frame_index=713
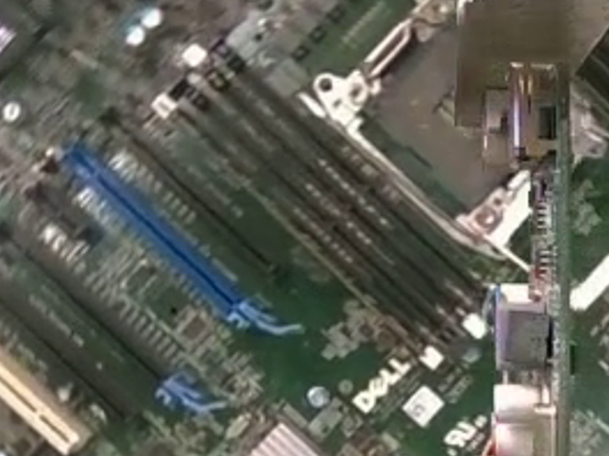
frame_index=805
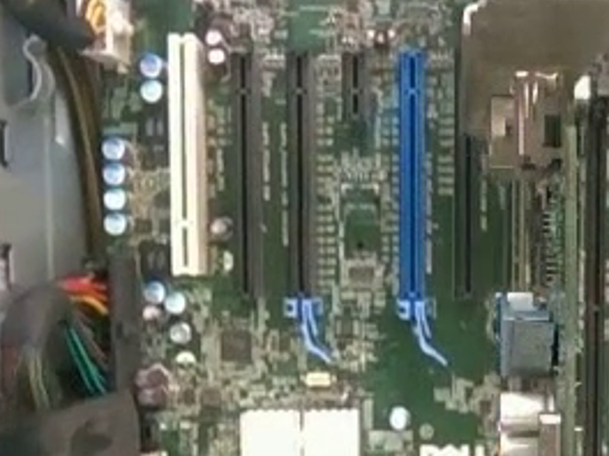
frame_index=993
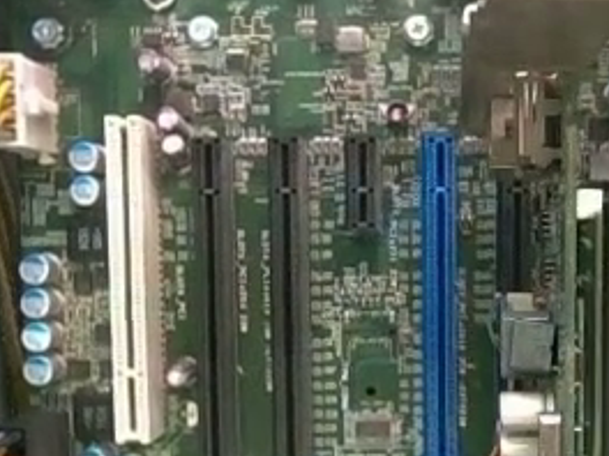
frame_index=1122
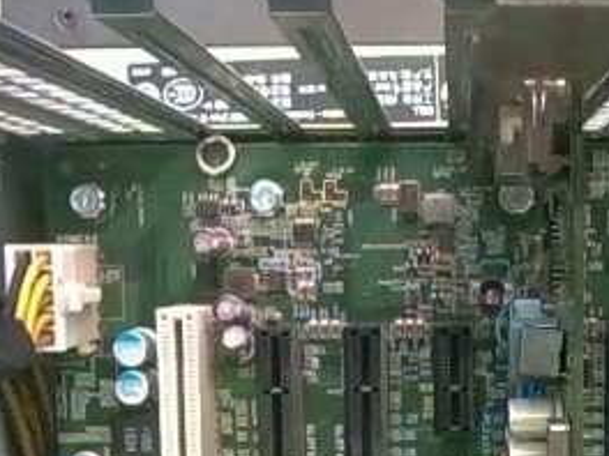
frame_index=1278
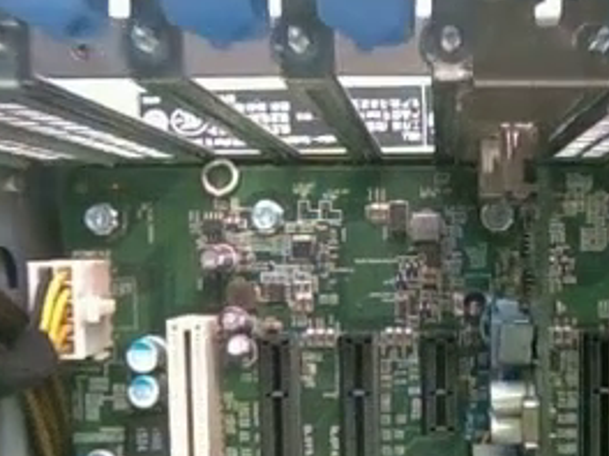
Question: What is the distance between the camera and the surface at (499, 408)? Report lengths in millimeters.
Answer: 172 millimetres

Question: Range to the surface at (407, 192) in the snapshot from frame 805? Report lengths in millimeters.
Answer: 336 millimetres

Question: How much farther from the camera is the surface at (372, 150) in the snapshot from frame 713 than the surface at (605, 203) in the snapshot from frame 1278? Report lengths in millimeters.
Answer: 142 millimetres

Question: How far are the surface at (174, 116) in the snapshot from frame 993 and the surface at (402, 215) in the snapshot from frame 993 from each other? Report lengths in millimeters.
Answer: 65 millimetres

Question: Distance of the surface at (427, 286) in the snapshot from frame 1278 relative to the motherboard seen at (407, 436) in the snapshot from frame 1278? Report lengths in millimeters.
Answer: 39 millimetres

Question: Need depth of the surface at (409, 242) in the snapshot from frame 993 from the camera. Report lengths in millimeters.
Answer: 251 millimetres

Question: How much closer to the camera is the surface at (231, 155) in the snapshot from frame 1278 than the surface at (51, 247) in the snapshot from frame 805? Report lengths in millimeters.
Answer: 98 millimetres

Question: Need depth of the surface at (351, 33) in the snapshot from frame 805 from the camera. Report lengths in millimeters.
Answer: 349 millimetres

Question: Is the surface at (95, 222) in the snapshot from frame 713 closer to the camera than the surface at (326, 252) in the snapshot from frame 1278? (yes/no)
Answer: no

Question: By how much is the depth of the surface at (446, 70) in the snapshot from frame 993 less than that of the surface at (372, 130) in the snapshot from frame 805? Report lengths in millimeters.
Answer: 93 millimetres

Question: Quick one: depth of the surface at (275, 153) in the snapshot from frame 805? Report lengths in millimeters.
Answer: 351 millimetres

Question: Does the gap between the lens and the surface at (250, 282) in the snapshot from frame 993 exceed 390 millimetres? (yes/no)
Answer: no

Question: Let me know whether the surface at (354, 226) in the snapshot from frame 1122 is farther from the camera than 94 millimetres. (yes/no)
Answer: yes

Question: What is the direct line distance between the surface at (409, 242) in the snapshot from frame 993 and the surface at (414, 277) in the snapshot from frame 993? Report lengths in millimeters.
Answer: 10 millimetres

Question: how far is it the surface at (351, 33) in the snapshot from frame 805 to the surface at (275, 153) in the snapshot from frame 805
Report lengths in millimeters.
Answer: 53 millimetres

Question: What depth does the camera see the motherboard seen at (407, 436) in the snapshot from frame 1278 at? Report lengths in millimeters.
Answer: 231 millimetres

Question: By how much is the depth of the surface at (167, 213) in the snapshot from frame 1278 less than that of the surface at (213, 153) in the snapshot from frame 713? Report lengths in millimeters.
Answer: 135 millimetres

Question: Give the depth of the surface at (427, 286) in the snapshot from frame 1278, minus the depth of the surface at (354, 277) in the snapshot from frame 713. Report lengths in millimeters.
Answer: -129 millimetres

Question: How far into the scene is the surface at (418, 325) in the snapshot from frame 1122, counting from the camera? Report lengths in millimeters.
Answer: 212 millimetres

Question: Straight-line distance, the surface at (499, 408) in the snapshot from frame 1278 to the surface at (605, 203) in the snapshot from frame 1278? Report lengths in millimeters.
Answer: 78 millimetres

